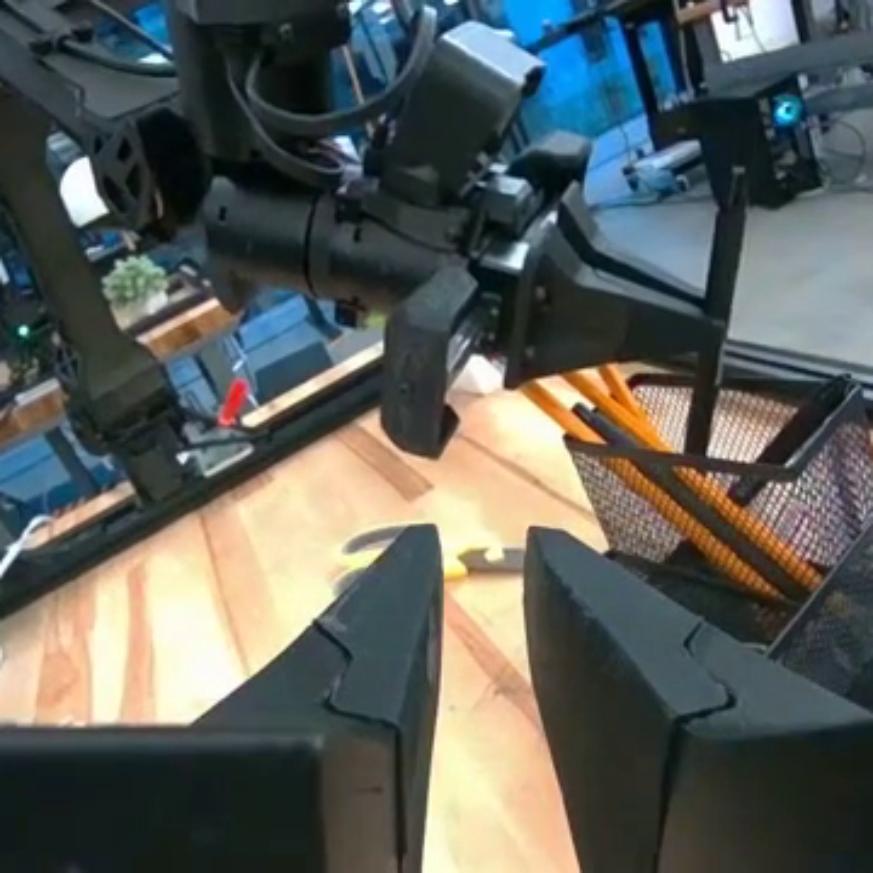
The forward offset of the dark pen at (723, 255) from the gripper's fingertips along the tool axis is eighteen centimetres.
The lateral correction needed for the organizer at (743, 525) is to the right.
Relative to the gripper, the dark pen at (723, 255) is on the right.
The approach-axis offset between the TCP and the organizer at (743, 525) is sixteen centimetres.
